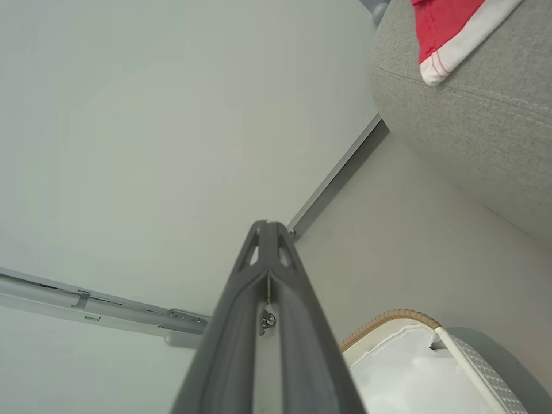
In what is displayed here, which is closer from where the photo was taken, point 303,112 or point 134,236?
point 303,112

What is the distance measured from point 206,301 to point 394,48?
843mm

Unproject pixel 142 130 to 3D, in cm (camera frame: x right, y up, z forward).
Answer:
(-28.2, 16.2, 57.8)

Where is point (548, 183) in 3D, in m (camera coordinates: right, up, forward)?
(0.174, 0.015, 0.184)

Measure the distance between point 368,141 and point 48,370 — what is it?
0.932m

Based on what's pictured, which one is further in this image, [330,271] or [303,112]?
[330,271]

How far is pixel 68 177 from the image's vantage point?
0.588 meters

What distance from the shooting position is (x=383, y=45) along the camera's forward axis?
0.314 meters

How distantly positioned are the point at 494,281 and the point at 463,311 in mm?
64

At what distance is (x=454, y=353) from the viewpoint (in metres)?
0.291

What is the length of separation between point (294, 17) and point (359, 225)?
46.8cm

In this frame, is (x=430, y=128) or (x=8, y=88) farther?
(x=8, y=88)

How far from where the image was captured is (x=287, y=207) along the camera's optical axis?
2.531ft

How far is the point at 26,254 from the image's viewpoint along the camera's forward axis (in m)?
0.657

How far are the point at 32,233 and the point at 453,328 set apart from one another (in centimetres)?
89.6

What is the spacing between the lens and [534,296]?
1.263 feet

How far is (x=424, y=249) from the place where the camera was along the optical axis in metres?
0.538

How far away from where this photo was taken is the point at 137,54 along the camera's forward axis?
503mm

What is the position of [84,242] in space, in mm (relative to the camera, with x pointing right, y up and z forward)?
(-490, -91, 684)

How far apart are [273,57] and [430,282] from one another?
515 mm

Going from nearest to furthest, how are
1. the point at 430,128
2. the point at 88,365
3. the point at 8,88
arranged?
the point at 430,128 → the point at 8,88 → the point at 88,365

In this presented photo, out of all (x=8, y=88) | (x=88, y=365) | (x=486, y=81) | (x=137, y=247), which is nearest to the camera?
(x=486, y=81)

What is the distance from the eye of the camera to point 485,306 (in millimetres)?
426
